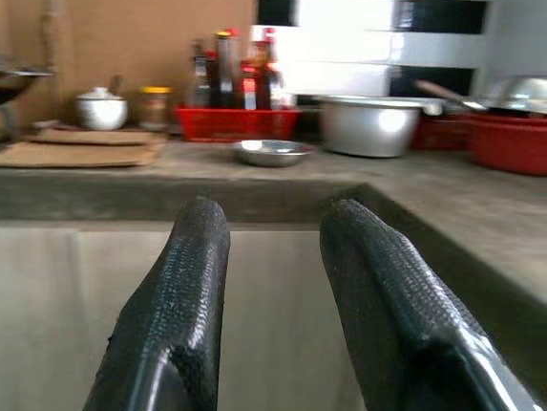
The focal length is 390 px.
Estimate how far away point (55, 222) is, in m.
0.643
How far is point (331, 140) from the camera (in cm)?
88.7
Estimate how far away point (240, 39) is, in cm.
111.1
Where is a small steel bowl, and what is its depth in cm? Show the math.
Position in the image: (270, 156)
Edges: (235, 153), (310, 153)
Apparent span = 310 - 235 = 75 px
Real span ≈ 14.2 cm
Depth = focal length · real span / apparent span = 390 · 14.2 / 75 = 73.8 cm
